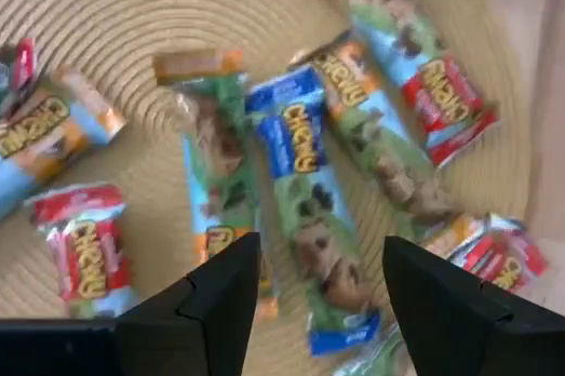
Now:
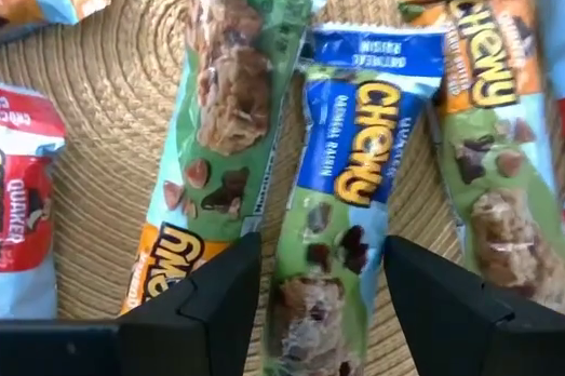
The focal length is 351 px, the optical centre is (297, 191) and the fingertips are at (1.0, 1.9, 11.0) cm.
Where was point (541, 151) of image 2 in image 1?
[393, 120]
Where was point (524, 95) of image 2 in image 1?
[370, 93]
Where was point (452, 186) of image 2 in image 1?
[356, 158]
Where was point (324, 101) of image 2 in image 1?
[268, 127]
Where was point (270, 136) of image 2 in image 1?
[247, 160]
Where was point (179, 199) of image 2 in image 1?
[210, 210]
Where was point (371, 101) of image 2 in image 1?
[292, 115]
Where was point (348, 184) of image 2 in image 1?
[301, 163]
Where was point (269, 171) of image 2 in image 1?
[254, 180]
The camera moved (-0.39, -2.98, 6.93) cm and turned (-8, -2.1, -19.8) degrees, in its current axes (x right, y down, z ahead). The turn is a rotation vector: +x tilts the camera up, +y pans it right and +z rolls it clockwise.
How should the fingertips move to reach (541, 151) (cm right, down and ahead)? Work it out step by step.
Same point in image 1: (393, 120)
Lens distortion: small
With the camera's turn undone = (393, 120) rotated by (8, 2.1, 19.8) degrees = (438, 108)
Parallax in x = 438 − 541 = -103 px
Pixels from centre = 438 − 297 = 141 px
Depth = (focal length × move right − pixels from centre × move ahead) ÷ parallax = (351 × (-0.39) − 141 × 6.93) ÷ (-103) = (-136.89 − 977.13) ÷ (-103) = -1114.02 ÷ (-103) = 10.8 cm
Right of the camera = (x − centre x) × depth ÷ focal length = (541 − 297) × 10.8 ÷ 351 = 7.5 cm
Down from the camera = (y − centre y) × depth ÷ focal length = (151 − 191) × 10.8 ÷ 351 = -1.2 cm
From the fingertips = (right, down, depth) − fingertips = (7.5, -1.2, 10.8) − (1.0, 1.9, 11.0) = (6.5, -3.1, -0.2) cm
Between the fingers? no
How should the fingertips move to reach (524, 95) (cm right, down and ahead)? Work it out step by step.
Same point in image 1: (370, 93)
Lens distortion: small
With the camera's turn undone = (370, 93) rotated by (8, 2.1, 19.8) degrees = (426, 73)
Parallax in x = 426 − 524 = -98 px
Pixels from centre = 426 − 297 = 129 px
Depth = (focal length × move right − pixels from centre × move ahead) ÷ parallax = (351 × (-0.39) − 129 × 6.93) ÷ (-98) = (-136.89 − 893.97) ÷ (-98) = -1030.86 ÷ (-98) = 10.5 cm
Right of the camera = (x − centre x) × depth ÷ focal length = (524 − 297) × 10.5 ÷ 351 = 6.8 cm
Down from the camera = (y − centre y) × depth ÷ focal length = (95 − 191) × 10.5 ÷ 351 = -2.9 cm
From the fingertips = (right, down, depth) − fingertips = (6.8, -2.9, 10.5) − (1.0, 1.9, 11.0) = (5.8, -4.8, -0.5) cm
Between the fingers? no
